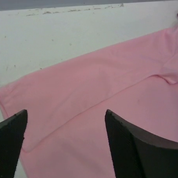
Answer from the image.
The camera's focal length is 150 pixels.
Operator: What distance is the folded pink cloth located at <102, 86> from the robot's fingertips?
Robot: around 21.9 centimeters
